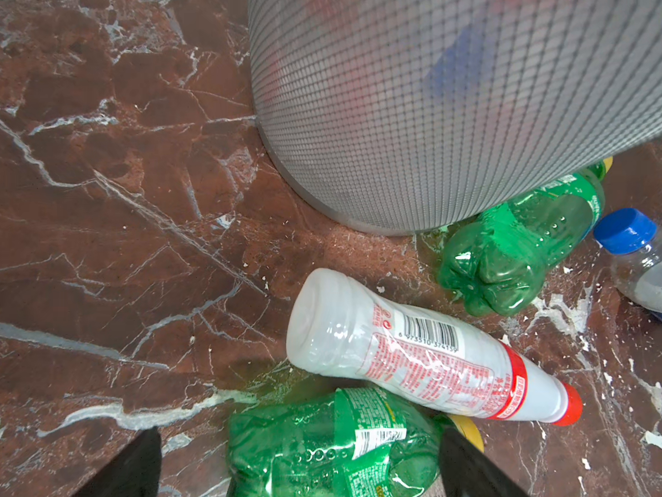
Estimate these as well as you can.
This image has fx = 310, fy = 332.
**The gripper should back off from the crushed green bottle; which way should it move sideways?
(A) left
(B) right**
A

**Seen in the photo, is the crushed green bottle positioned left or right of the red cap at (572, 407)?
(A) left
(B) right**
A

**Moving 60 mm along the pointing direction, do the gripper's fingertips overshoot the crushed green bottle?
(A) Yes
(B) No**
A

